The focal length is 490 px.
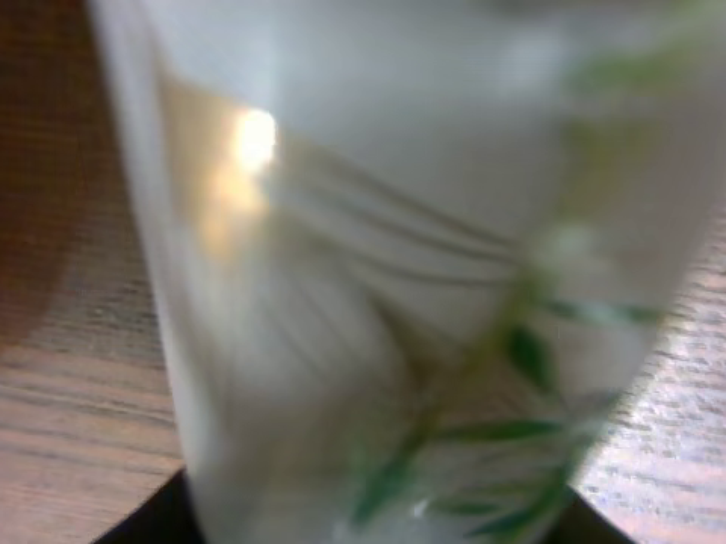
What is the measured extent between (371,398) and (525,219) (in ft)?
0.122

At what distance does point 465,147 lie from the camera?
2.55 inches

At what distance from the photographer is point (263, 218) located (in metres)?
0.072

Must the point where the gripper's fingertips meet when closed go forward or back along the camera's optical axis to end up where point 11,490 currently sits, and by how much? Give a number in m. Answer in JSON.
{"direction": "forward", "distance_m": 0.035}

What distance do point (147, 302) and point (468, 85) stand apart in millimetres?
68

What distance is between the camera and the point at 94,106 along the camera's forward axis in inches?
2.89

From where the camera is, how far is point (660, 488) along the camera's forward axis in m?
0.100

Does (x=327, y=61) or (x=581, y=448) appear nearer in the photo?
(x=327, y=61)

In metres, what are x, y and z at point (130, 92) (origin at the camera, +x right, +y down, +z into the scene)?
(-0.033, -0.026, 0.069)

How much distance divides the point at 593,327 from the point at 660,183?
25 mm

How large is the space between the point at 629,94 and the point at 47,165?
0.087 meters

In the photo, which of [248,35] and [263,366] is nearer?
[248,35]

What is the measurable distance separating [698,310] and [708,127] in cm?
3.1

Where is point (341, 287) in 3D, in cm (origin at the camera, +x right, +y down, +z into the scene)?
(-0.3, 0.2, 7.5)

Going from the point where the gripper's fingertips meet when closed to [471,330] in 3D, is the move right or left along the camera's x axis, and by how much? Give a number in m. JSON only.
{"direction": "right", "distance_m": 0.017}

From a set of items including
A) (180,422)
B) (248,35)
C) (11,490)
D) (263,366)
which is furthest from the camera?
(11,490)

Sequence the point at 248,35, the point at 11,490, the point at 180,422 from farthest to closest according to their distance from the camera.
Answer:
the point at 11,490 → the point at 180,422 → the point at 248,35

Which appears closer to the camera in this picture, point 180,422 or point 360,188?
point 360,188

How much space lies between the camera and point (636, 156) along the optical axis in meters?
0.064

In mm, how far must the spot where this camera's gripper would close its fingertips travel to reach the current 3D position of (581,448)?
43

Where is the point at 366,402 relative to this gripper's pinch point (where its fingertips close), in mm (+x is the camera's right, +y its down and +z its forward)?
(1, -13, -14)

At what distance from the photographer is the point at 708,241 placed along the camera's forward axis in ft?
0.236

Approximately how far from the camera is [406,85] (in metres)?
0.062

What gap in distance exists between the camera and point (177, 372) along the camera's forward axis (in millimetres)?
97

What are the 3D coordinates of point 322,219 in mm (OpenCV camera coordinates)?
(-6, -7, 71)

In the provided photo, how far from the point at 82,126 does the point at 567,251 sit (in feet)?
0.250

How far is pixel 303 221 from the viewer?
71 millimetres
